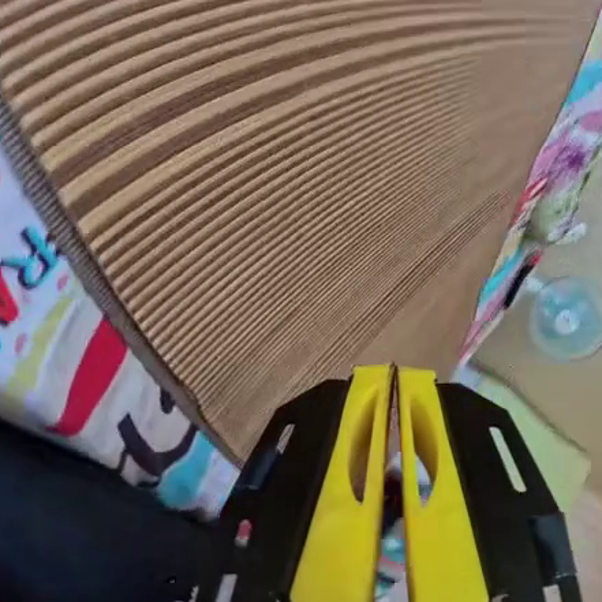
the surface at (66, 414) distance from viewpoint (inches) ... 6
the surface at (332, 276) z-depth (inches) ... 13
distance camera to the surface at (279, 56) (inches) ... 7
